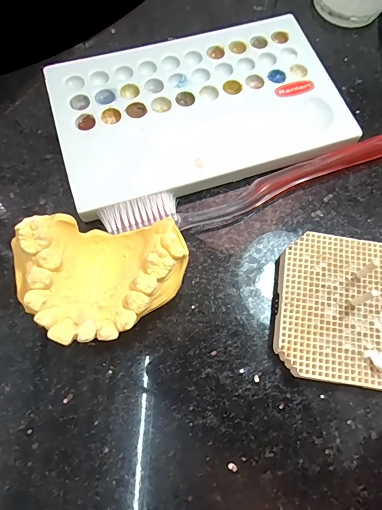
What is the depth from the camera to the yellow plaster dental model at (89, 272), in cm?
14.3
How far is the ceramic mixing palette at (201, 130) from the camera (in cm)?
19.0
